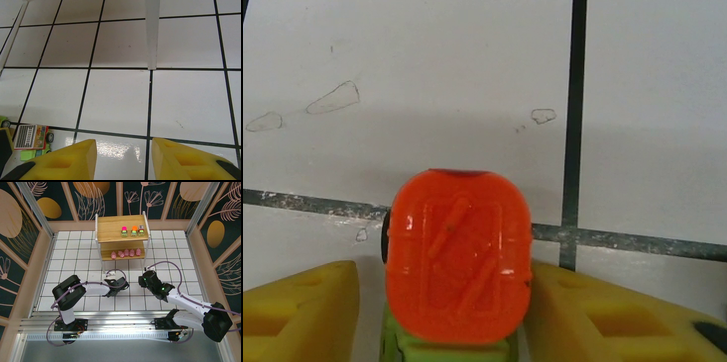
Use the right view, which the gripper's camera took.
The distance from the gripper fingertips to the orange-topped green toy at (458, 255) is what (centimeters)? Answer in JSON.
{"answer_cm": 3.4}
